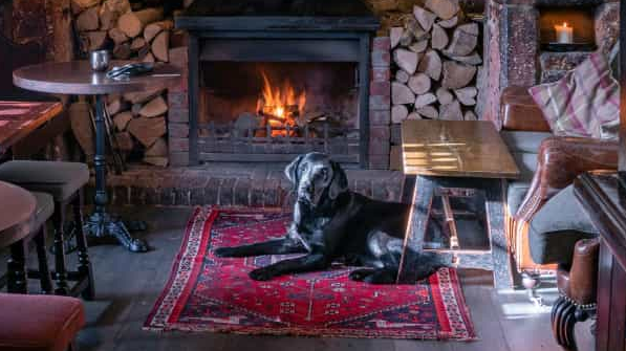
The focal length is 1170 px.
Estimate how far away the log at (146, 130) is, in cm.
626.6
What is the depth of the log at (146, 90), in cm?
626.2
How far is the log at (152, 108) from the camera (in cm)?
623.8
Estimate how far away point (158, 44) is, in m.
6.203
